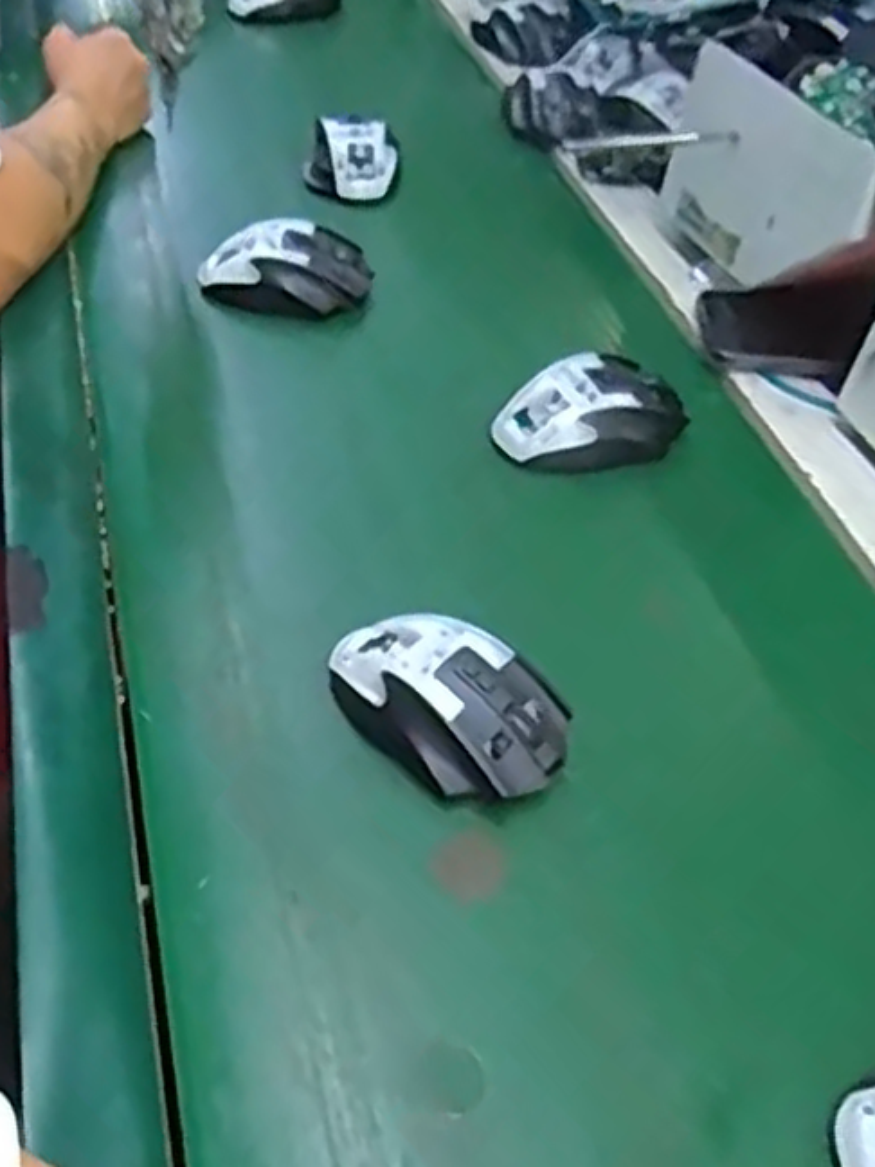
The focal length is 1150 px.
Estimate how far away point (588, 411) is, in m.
0.673
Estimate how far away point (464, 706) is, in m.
0.511
